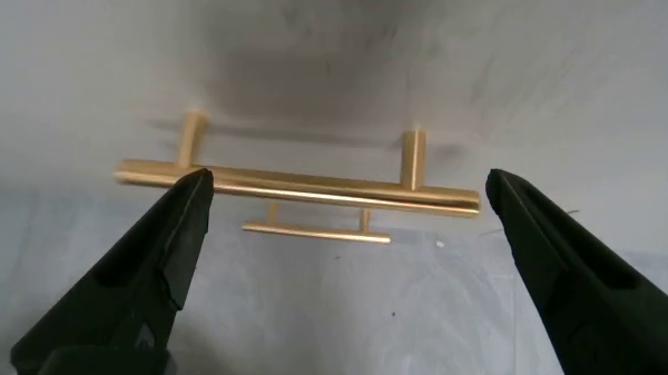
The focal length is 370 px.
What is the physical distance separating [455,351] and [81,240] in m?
0.607

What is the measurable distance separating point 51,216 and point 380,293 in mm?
547

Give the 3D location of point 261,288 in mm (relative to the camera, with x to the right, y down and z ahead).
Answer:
(-112, 156, 552)

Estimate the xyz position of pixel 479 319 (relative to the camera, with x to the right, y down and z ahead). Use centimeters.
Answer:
(21.7, 19.8, 54.4)

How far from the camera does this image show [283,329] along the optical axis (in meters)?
0.538

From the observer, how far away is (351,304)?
54.6cm

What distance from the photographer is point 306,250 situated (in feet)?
1.851

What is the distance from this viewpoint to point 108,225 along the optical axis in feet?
1.891

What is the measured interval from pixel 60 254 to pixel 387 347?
53.7 cm

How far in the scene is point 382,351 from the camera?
1.740 ft

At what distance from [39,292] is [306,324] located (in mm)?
427

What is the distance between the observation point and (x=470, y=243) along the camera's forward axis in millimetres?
568

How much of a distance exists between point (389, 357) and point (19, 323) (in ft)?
1.872

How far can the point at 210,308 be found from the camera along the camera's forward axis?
54.7cm

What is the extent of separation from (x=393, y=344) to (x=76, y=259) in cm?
51.5

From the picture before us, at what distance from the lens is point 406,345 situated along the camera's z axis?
20.96 inches

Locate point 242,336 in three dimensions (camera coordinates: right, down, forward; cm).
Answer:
(-13.7, 22.3, 53.6)

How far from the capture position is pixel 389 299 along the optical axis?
0.548m
